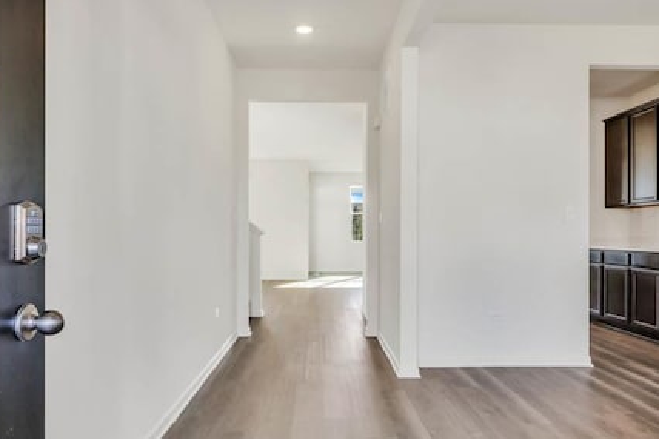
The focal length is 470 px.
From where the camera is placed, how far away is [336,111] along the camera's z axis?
19.5 ft

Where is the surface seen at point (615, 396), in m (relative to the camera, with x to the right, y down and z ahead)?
(1.69, 1.05, 2.77)

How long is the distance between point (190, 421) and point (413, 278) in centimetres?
163

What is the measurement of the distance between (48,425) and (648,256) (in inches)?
177

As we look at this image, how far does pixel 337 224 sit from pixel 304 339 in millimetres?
6791

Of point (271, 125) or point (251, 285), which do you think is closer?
point (251, 285)

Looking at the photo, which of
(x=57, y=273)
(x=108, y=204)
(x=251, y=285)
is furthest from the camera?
(x=251, y=285)

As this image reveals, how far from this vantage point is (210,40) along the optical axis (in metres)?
3.34

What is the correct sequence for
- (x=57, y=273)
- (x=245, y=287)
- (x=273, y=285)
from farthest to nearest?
1. (x=273, y=285)
2. (x=245, y=287)
3. (x=57, y=273)

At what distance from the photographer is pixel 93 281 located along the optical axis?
1607 mm

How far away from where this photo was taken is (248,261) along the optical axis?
4643mm

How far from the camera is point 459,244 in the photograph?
344 centimetres

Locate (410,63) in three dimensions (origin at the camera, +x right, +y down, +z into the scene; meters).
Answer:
(0.55, -1.06, 3.24)

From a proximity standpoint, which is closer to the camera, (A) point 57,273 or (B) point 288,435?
(A) point 57,273

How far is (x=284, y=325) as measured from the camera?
4.91 metres

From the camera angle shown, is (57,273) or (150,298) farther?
(150,298)

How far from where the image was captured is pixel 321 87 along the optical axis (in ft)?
14.9

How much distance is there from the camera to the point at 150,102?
2.14m

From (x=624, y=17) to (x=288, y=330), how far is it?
3.79 metres

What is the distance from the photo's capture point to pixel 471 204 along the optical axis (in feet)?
11.3

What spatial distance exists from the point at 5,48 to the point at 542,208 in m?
3.39

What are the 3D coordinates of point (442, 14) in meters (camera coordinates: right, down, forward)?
(0.80, -1.44, 3.35)

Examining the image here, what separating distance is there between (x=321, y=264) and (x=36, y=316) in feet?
33.1
